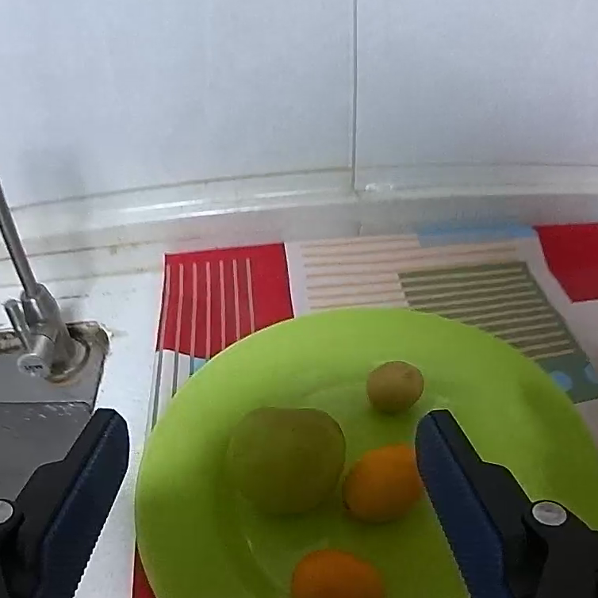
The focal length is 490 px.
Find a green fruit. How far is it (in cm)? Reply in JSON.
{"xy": [284, 454], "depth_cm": 18.4}
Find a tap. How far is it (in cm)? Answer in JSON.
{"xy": [50, 354], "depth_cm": 27.8}
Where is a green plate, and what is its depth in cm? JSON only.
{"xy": [218, 561], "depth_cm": 17.9}
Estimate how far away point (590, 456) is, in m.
0.193
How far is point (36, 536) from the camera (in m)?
0.069
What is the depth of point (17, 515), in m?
0.072
